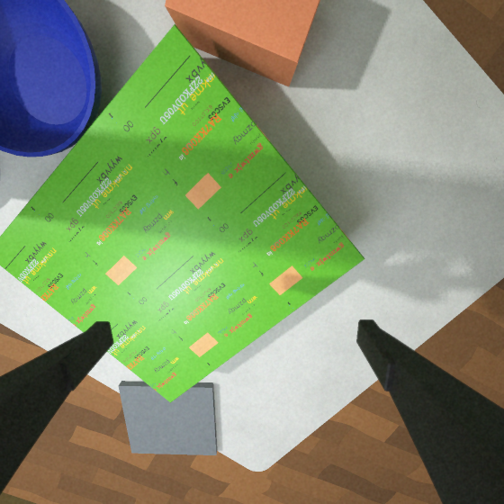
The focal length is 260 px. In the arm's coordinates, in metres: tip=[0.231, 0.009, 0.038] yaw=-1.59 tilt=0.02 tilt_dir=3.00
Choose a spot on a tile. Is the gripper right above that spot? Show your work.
Tile: pixel (169, 420)
Where the gripper would land: (243, 264)
Error right in the picture ≈ -0.093 m
Error up in the picture ≈ -0.202 m
Picture right, in the arm's axes = (cos(yaw), sin(yaw)) = (cos(-1.59), sin(-1.59)) = (-0.019, -1.000)
Picture up, in the arm's axes = (-sin(yaw), cos(yaw)) = (1.000, -0.019)
Move = error right × picture right + error up × picture up = -0.093 × (-0.019, -1.000) + (-0.202) × (1.000, -0.019) = (-0.200, 0.097) m
Goal = tip + move = (0.231, 0.009) + (-0.200, 0.097) = (0.031, 0.106) m
Length of the move = √((-0.200)² + 0.097²) = 0.222 m
Lined up (within 0.02 m)? 0.222 ≥ 0.02, so no
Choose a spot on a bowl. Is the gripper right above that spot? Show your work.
Bowl: pixel (45, 77)
Where the gripper would land: (243, 264)
Error right in the picture ≈ -0.146 m
Error up in the picture ≈ 0.133 m
Picture right, in the arm's axes = (cos(yaw), sin(yaw)) = (cos(-1.59), sin(-1.59)) = (-0.019, -1.000)
Picture up, in the arm's axes = (-sin(yaw), cos(yaw)) = (1.000, -0.019)
Move = error right × picture right + error up × picture up = -0.146 × (-0.019, -1.000) + 0.133 × (1.000, -0.019) = (0.136, 0.143) m
Goal = tip + move = (0.231, 0.009) + (0.136, 0.143) = (0.367, 0.152) m
Length of the move = √(0.136² + 0.143²) = 0.197 m
Lined up (within 0.02 m)? 0.197 ≥ 0.02, so no
